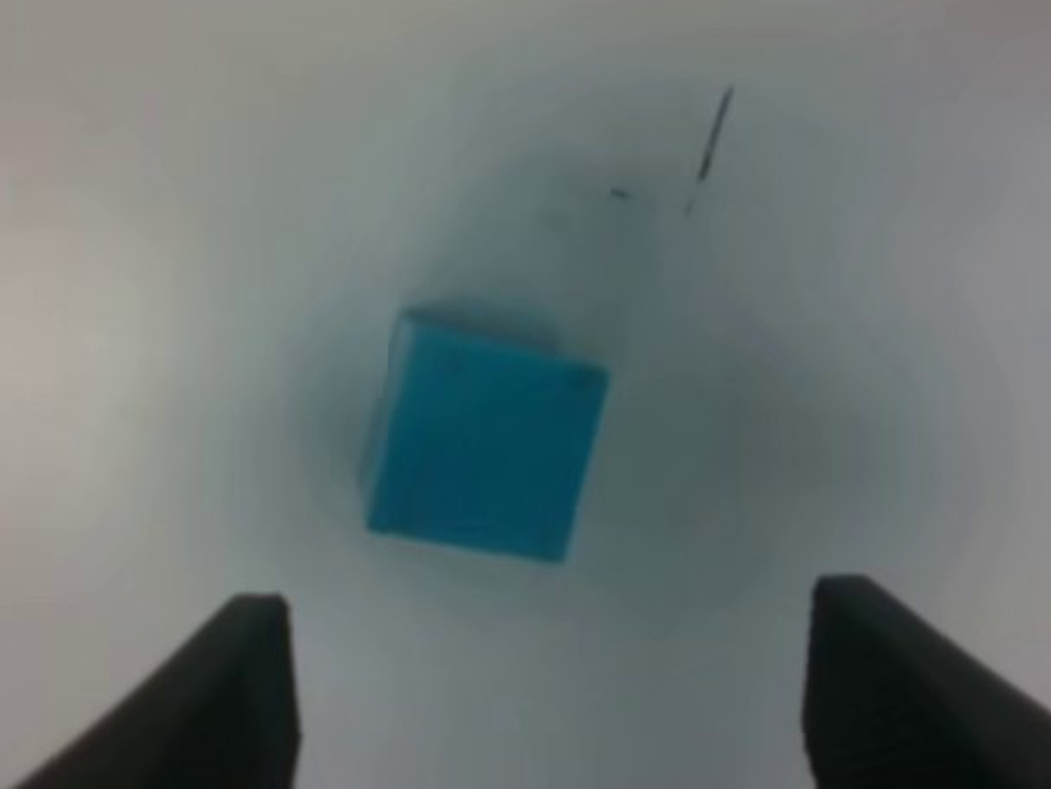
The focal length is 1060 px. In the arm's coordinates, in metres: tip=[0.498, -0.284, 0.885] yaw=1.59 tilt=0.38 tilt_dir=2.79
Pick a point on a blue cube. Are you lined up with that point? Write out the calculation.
Blue cube: at (486, 436)
Where the gripper would land: (443, 517)
Gap right in the image ≈ 0.007 m
Gap up in the image ≈ 0.015 m
Image right, in the arm's axes = (cos(yaw), sin(yaw)) = (cos(1.59), sin(1.59)) = (-0.019, 1.000)
Image up, in the arm's axes = (-sin(yaw), cos(yaw)) = (-1.000, -0.019)
Move = gap right × image right + gap up × image up = 0.007 × (-0.019, 1.000) + 0.015 × (-1.000, -0.019) = (-0.015, 0.007) m
Target = tip + move = (0.498, -0.284) + (-0.015, 0.007) = (0.483, -0.277) m
Length of the move = √((-0.015)² + 0.007²) = 0.017 m
Lined up (within 0.02 m)? 0.017 < 0.02, so yes
